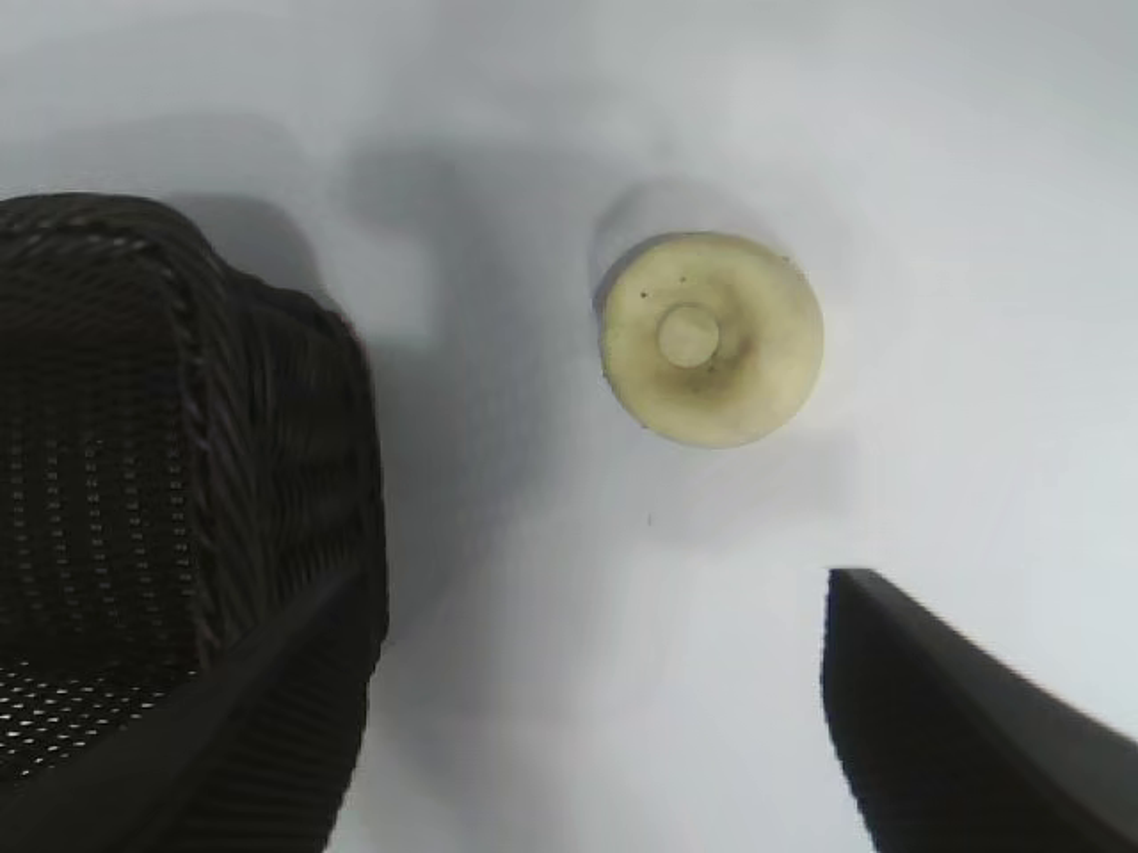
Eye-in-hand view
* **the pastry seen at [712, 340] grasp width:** 6 cm
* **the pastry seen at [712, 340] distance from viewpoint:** 25 cm
